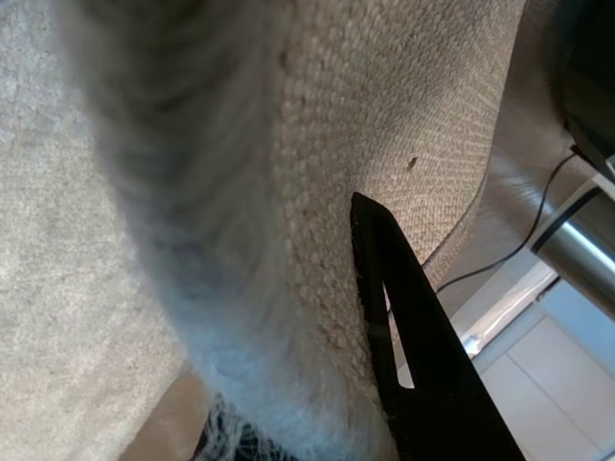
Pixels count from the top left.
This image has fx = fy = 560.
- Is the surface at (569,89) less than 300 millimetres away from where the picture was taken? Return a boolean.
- False
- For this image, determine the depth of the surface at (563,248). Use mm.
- 1245 millimetres
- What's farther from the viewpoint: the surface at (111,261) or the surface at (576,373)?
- The surface at (576,373)
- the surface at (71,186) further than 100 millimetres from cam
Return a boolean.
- True
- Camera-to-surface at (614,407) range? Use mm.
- 2336 millimetres
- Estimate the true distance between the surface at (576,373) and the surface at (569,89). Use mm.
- 2206 millimetres
